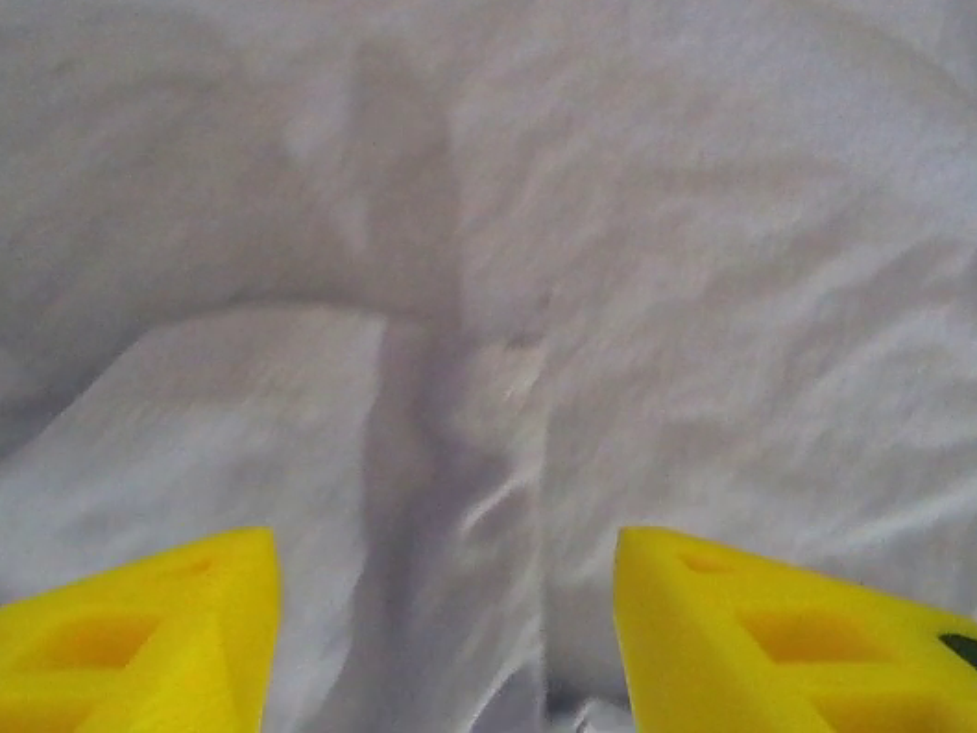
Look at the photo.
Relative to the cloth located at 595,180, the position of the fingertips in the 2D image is lower.
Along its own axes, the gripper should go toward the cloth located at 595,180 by 42 millimeters to the right and 13 millimeters up.
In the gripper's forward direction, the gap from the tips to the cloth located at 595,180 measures 122 millimeters.
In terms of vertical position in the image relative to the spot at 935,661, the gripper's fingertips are further up.
